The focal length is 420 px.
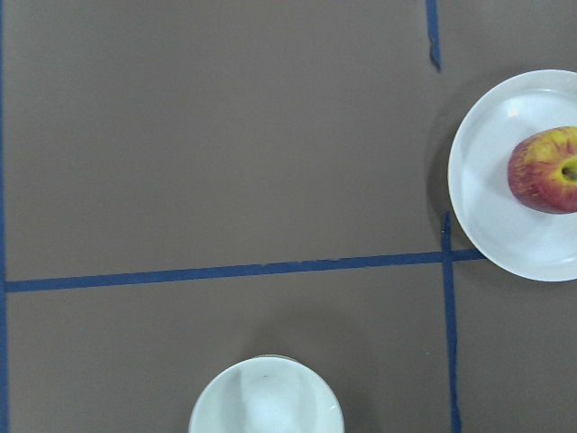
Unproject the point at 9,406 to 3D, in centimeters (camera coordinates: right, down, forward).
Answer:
(-24.8, 16.7, 36.9)

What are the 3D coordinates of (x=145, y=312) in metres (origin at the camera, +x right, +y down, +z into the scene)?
(-0.127, 0.084, 0.371)

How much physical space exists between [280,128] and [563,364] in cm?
33.1

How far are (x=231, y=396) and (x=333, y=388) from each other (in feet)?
0.29

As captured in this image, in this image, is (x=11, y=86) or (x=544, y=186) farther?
(x=11, y=86)

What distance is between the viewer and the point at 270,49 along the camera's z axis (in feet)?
1.23

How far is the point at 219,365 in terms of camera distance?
0.37m

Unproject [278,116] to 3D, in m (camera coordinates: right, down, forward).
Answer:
(-0.009, -0.091, 0.374)

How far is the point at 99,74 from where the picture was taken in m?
0.37

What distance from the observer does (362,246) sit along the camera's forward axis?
0.37 m

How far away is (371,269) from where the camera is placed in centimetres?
37.3

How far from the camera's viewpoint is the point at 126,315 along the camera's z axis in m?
0.37

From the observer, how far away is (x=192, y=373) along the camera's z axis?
1.216 ft

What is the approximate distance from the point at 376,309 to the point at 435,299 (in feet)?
0.17

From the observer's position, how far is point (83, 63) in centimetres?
37.2

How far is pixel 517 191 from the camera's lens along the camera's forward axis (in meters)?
0.35

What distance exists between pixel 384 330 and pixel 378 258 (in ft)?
0.21

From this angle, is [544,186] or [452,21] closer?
[544,186]

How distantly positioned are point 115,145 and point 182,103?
2.76 inches

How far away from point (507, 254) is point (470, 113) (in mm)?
127
